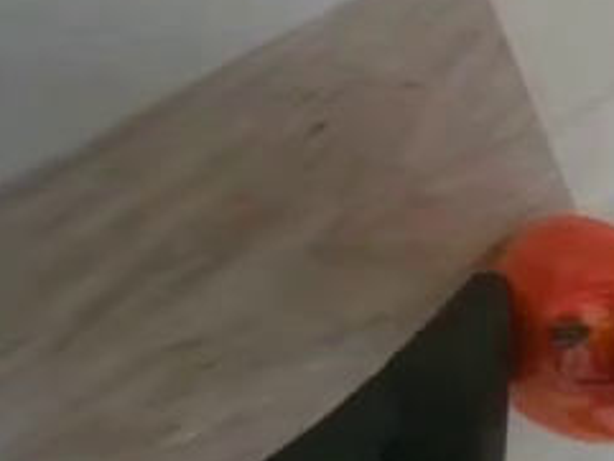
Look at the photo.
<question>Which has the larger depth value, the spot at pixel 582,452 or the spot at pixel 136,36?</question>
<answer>the spot at pixel 582,452</answer>
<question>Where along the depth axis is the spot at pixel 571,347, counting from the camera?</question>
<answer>9.4cm</answer>
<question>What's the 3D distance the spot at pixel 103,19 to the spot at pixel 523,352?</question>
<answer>6.0cm</answer>
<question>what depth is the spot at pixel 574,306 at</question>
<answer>9.4cm</answer>
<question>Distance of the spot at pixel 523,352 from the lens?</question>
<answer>9.6cm</answer>
